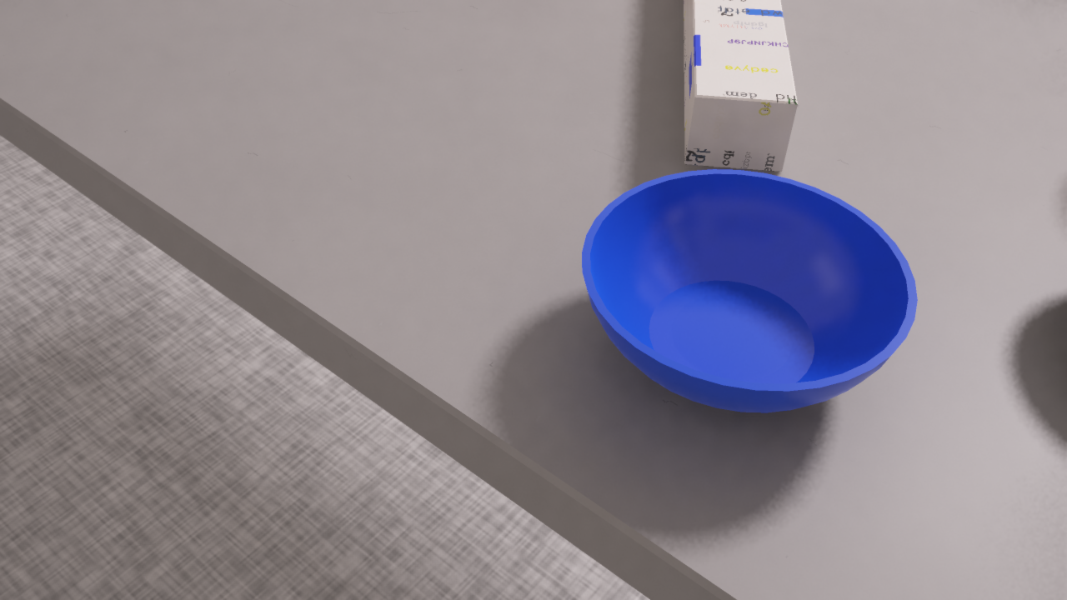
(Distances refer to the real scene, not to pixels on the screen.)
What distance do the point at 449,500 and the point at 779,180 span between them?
0.928m

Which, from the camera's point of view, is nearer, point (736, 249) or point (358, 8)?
point (736, 249)

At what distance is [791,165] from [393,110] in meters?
0.194

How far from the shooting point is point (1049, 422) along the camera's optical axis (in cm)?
34.1

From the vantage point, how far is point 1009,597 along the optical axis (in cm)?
29.1

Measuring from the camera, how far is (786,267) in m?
0.382

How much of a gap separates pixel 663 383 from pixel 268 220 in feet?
0.637

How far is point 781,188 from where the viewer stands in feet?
1.242

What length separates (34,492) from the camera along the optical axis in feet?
4.037

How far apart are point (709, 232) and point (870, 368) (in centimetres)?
10.2

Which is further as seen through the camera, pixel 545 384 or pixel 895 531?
pixel 545 384

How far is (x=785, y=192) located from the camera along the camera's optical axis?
0.378 m

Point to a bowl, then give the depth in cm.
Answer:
[747,288], 38.3 cm

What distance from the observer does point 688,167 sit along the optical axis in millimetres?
449

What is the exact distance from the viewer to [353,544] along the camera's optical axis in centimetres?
118.3

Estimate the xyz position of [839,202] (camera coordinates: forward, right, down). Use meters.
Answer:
(0.368, 0.116, -0.037)

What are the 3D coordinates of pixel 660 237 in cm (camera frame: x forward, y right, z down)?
(38.3, 5.0, -2.4)

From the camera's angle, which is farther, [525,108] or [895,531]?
[525,108]
